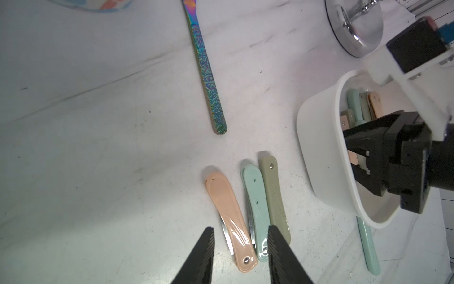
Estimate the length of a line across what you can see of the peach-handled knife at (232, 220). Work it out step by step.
Physical size ≈ 1.9 cm
Edges: (224, 224), (242, 217)
Apparent size = √((242 − 224)² + (224 − 217)²) = 19 px
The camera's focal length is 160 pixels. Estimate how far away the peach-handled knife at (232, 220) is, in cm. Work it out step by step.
Distance from the camera = focal length × physical size ÷ apparent size = 160 × 1.9 ÷ 19 = 16.0 cm
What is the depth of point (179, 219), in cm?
14.1
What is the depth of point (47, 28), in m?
0.112
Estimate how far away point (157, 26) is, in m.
0.145
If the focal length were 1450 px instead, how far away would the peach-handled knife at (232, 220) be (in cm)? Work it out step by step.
Distance from the camera = focal length × physical size ÷ apparent size = 1450 × 1.9 ÷ 19 = 145.0 cm
